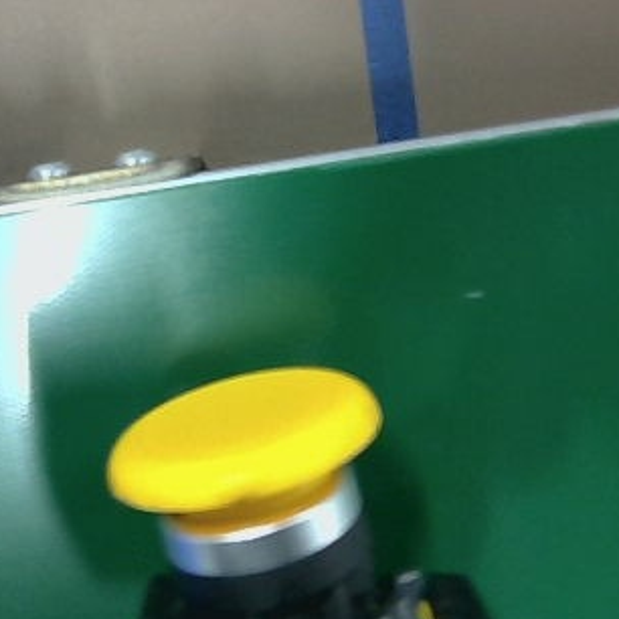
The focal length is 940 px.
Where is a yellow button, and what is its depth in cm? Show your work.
Position in the image: (247, 441)
Endpoints: (110, 481), (381, 413)
Size in the image = sqrt((381 - 110)**2 + (481 - 413)**2) = 279 px
Physical size ~ 4.3 cm
Depth = focal length * physical size / size in the image = 940 * 4.3 / 279 = 14.5 cm
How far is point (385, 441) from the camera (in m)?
0.163
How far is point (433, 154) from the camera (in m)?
0.154
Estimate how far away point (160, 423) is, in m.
0.149
